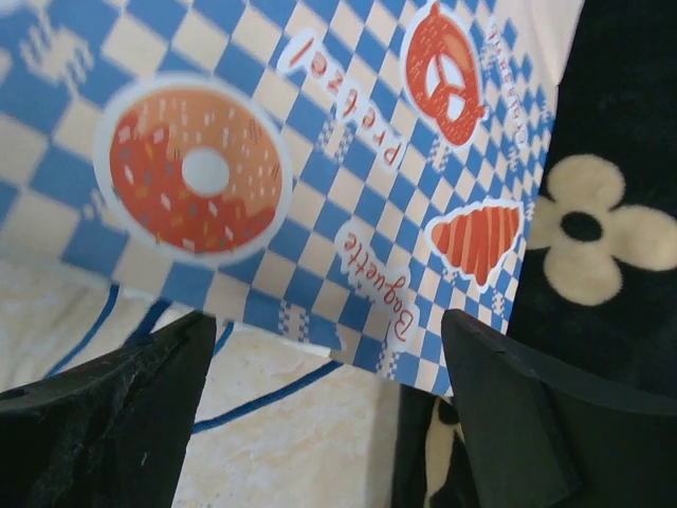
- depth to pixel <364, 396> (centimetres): 35
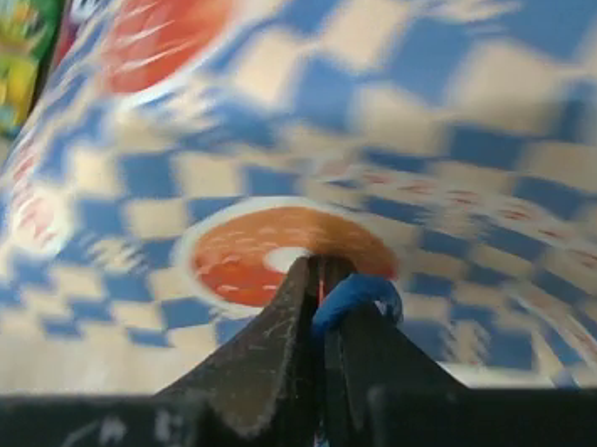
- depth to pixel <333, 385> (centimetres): 8
